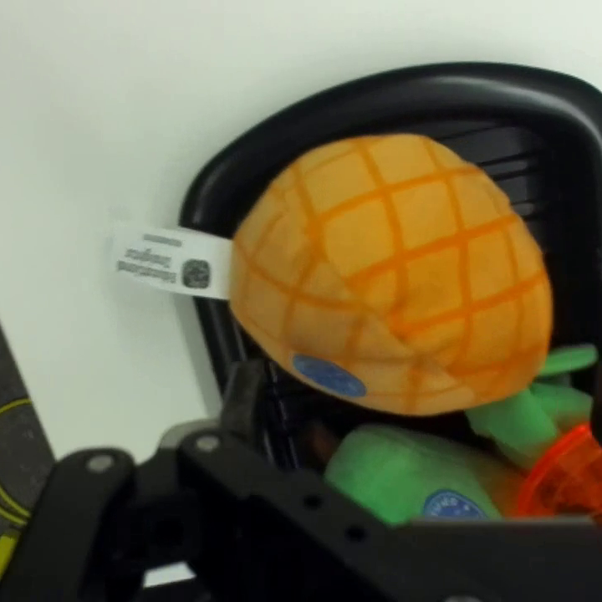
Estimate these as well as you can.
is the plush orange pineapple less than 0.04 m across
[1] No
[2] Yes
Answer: [1]
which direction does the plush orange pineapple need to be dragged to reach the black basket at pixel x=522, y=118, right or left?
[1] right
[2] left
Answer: [1]
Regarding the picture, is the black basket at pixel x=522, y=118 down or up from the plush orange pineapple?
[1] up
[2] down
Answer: [1]
